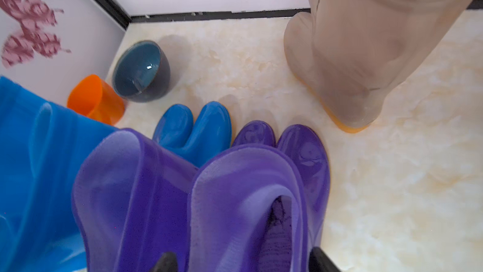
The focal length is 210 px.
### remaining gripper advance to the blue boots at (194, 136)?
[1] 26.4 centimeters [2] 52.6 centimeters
1

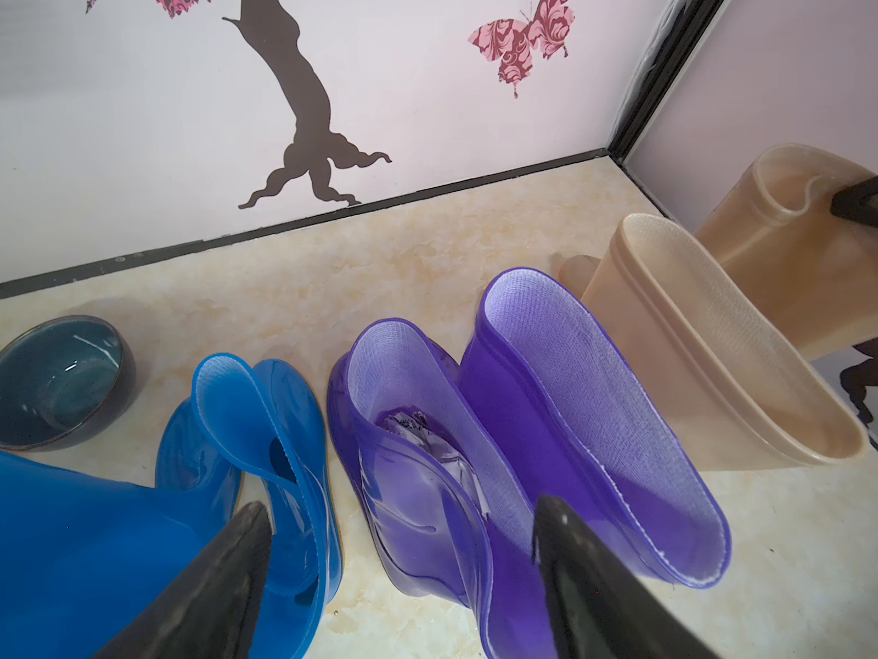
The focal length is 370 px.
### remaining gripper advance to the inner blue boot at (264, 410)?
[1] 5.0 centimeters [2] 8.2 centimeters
2

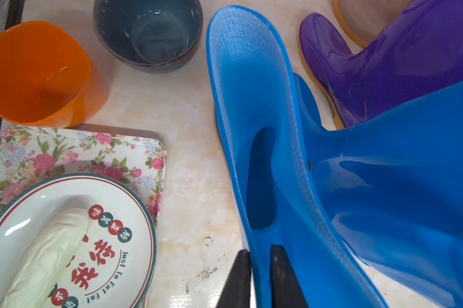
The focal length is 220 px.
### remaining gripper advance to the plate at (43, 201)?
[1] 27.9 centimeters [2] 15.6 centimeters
2

